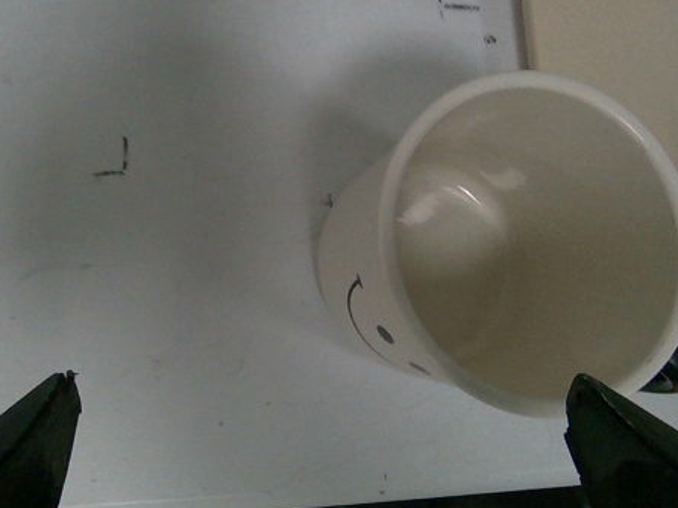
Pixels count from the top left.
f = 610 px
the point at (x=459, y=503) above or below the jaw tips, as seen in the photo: below
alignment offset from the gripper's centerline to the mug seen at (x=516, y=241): 3.8 in right; 2.0 in down
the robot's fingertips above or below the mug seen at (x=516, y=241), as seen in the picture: below
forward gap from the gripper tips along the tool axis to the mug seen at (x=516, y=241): 5.2 in
